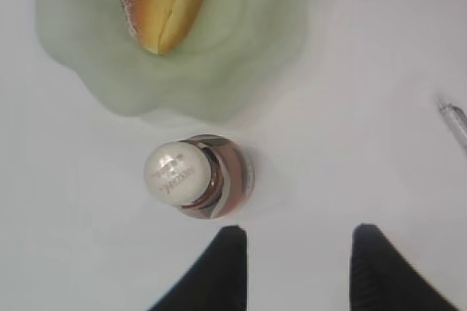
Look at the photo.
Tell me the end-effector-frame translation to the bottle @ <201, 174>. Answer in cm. You'd move 4.7 cm left, 3.9 cm down and 12.6 cm forward.
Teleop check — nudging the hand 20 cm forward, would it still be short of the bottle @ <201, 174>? No
